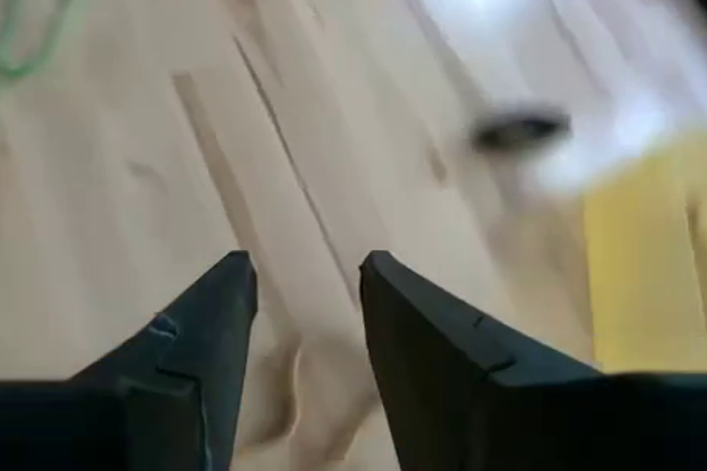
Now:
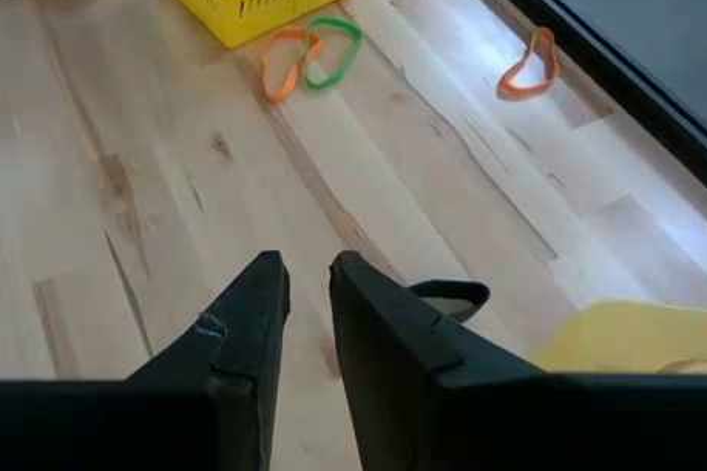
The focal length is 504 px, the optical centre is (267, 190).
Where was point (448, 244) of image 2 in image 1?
[529, 85]
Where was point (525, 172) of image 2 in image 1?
[600, 37]
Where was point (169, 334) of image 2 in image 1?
[300, 134]
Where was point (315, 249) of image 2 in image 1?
[424, 78]
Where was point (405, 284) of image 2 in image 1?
[498, 119]
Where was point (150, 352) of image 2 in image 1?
[285, 148]
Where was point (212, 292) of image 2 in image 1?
[336, 103]
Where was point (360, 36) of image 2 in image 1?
out of view
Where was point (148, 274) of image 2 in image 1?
[278, 80]
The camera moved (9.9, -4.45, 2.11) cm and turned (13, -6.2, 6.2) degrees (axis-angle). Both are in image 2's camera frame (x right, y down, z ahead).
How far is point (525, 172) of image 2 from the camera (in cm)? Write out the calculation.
In image 1: (600, 37)
Lens distortion: small
Corrected for the turn = (600, 37) rotated by (-13, 6.2, -6.2) degrees = (651, 110)
Shift in x = 651 - 525 = 126 px
Pixels from centre = 651 - 267 = 384 px
Depth = (focal length · move right - pixels from centre · move ahead) / shift = (504 · 9.9 - 384 · 2.11) / 126 = (4989.6 - 810.24) / 126 = 4179.36 / 126 = 33.2 cm
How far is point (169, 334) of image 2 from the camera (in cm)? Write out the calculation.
In image 1: (300, 134)
Lens distortion: small
Corrected for the turn = (300, 134) rotated by (-13, 6.2, -6.2) degrees = (355, 242)
Shift in x = 355 - 169 = 186 px
Pixels from centre = 355 - 267 = 88 px
Depth = (focal length · move right - pixels from centre · move ahead) / shift = (504 · 9.9 - 88 · 2.11) / 186 = (4989.6 - 185.68) / 186 = 4803.92 / 186 = 25.8 cm
